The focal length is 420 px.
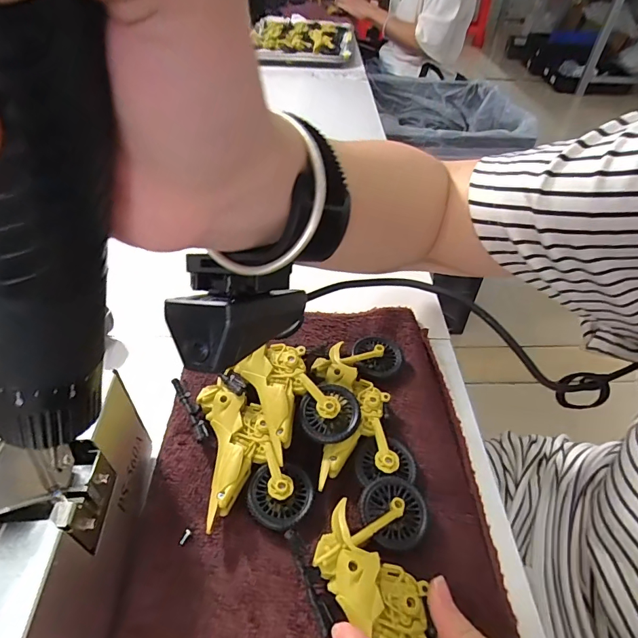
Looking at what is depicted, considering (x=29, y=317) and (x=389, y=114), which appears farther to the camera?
(x=389, y=114)

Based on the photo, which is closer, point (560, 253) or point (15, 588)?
point (15, 588)

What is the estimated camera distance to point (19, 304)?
4.63 inches

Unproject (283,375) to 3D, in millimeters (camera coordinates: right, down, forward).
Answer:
(-23, 37, 270)

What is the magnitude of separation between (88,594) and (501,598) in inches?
7.76

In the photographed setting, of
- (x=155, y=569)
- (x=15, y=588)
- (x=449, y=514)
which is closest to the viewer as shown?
(x=15, y=588)

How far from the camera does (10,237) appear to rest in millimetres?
113

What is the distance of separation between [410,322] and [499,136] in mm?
825

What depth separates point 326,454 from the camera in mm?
252

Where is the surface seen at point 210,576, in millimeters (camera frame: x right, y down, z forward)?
(-57, 134, 217)

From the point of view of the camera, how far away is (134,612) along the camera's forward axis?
0.203 metres

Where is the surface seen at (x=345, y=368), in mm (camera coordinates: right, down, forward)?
(18, 34, 287)

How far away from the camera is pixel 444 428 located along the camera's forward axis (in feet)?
0.924

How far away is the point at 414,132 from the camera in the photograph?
3.120 ft

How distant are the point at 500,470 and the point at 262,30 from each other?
1.124m

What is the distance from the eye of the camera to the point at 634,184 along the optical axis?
0.685ft

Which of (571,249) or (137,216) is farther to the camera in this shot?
(571,249)

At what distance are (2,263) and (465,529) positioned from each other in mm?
247

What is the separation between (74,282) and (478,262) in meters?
0.253

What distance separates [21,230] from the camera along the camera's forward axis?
0.114 m

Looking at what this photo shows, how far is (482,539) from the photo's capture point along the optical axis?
0.233 m

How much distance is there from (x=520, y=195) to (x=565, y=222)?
2.9 cm

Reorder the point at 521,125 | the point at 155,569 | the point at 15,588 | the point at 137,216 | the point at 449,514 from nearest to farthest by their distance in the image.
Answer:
the point at 137,216
the point at 15,588
the point at 155,569
the point at 449,514
the point at 521,125
